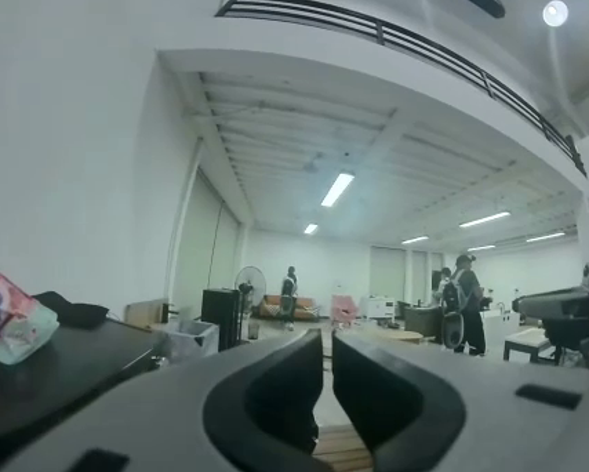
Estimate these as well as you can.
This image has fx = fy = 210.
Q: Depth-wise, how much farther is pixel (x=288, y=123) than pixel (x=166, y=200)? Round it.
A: 0.3 meters
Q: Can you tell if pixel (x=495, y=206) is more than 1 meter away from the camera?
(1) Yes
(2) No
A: (1) Yes
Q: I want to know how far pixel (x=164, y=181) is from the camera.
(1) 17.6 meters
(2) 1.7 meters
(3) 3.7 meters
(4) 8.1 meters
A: (2) 1.7 meters
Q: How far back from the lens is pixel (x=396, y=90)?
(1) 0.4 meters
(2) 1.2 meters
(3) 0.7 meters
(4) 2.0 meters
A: (2) 1.2 meters
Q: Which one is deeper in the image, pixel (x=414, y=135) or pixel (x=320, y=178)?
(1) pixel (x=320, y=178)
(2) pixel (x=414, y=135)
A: (1) pixel (x=320, y=178)
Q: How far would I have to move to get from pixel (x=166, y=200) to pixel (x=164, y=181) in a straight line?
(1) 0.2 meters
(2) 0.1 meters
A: (1) 0.2 meters
